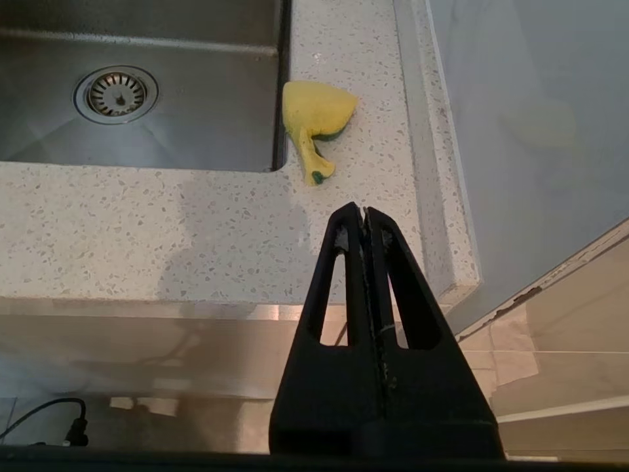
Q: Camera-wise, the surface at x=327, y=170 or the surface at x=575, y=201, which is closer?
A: The surface at x=575, y=201 is nearer.
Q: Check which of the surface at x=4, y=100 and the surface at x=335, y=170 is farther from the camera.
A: the surface at x=4, y=100
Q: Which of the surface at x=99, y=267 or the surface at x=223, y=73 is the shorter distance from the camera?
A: It's the surface at x=99, y=267.
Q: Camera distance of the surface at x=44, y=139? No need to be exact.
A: It's about 57 cm away.
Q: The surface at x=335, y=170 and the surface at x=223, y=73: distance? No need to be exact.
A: Around 41 cm.
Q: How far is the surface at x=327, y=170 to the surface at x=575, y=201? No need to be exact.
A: Close to 17 cm.
